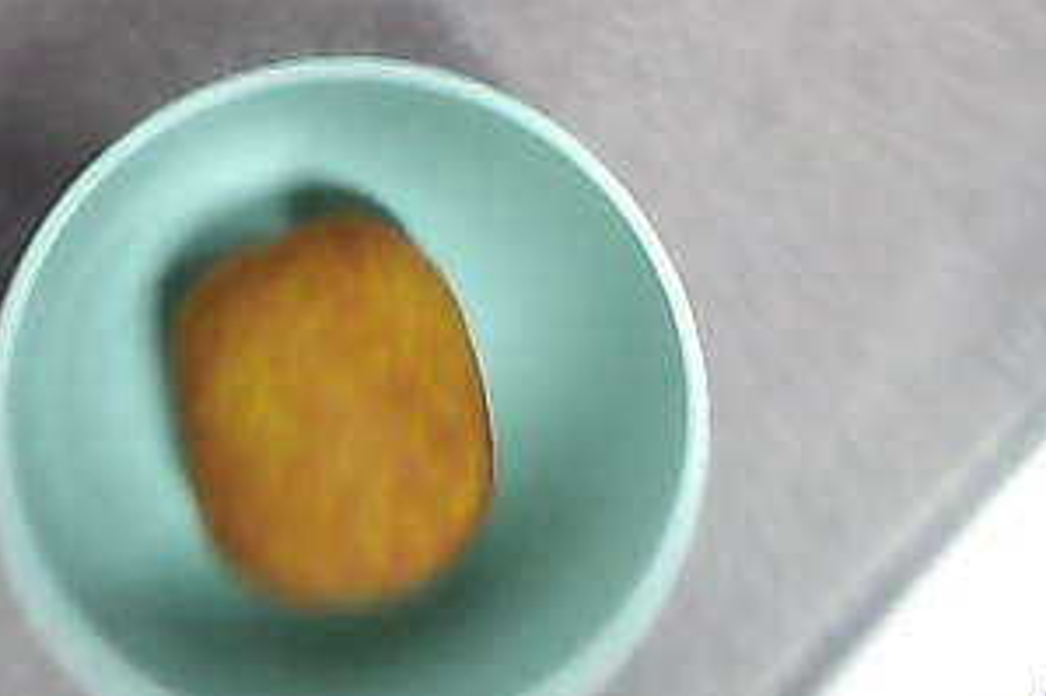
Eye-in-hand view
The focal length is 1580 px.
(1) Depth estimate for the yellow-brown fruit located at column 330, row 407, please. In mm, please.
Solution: ~273 mm
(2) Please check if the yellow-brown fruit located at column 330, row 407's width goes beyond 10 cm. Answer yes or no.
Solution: No
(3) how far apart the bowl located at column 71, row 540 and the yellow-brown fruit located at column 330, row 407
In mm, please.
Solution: ~49 mm
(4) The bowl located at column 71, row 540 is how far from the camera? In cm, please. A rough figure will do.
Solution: ~27 cm
